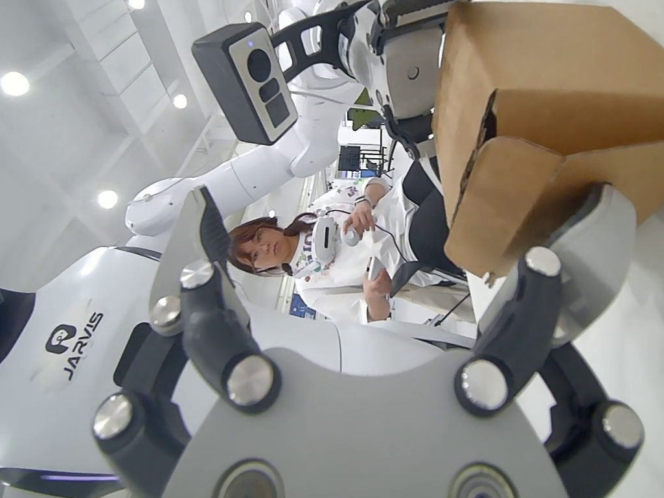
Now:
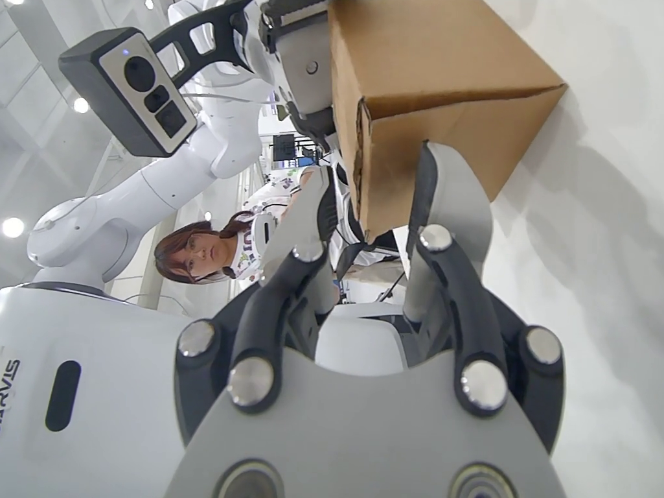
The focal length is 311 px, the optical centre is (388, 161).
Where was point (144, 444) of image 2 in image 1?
[194, 418]
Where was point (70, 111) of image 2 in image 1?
[171, 105]
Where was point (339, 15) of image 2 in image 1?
[463, 15]
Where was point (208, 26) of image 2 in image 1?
[317, 29]
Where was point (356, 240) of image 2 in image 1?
[414, 258]
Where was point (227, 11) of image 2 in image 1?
[337, 17]
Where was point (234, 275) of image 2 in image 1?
[292, 272]
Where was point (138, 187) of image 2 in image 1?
[226, 175]
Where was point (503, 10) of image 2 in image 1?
[642, 21]
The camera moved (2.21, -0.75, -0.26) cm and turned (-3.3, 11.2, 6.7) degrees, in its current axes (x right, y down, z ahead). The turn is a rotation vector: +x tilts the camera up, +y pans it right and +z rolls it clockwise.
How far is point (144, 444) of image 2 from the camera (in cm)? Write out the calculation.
In image 1: (194, 418)
Lens distortion: too large to triangulate
Estimated depth ≈ 30.4 cm
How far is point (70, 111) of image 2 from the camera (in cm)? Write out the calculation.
In image 1: (171, 105)
Lens distortion: too large to triangulate
Estimated depth ≈ 386.4 cm
